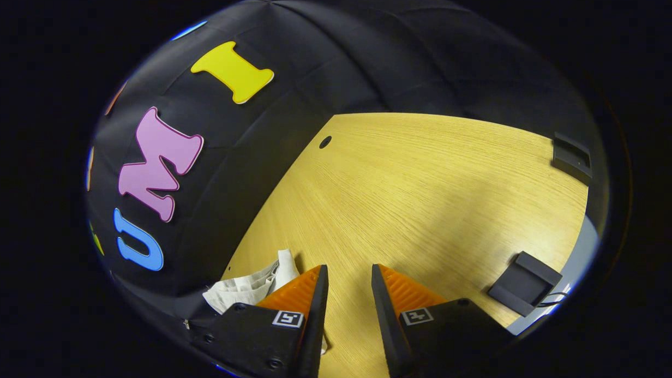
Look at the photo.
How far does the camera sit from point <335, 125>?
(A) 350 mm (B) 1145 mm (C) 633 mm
C

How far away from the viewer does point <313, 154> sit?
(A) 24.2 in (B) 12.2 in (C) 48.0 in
A

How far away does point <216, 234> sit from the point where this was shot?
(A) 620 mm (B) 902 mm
A

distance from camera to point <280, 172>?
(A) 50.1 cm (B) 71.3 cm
B

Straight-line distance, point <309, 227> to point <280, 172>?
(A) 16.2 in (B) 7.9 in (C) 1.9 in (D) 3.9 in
A

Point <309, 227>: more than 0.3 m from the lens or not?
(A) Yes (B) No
A

